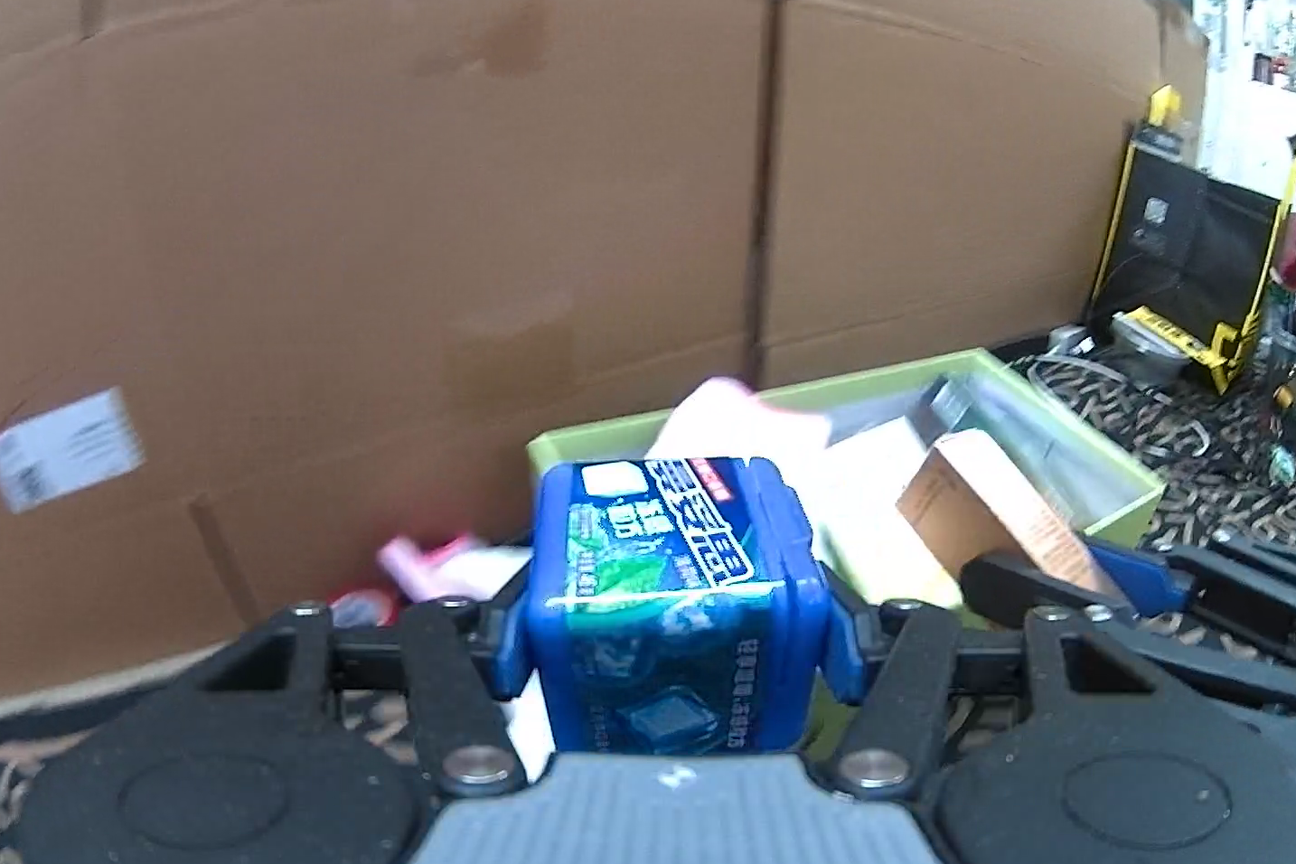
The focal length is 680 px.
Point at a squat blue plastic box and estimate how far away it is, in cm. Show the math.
Position in the image: (674, 599)
Edge pixels: (523, 610), (830, 603)
Apparent size = √((830 − 523)² + (610 − 603)²) = 307 px
Real size ≈ 5.3 cm
Depth = focal length × real size / apparent size = 680 × 5.3 / 307 = 11.7 cm
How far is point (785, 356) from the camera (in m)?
0.46
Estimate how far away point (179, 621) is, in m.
0.28
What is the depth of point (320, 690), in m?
0.07
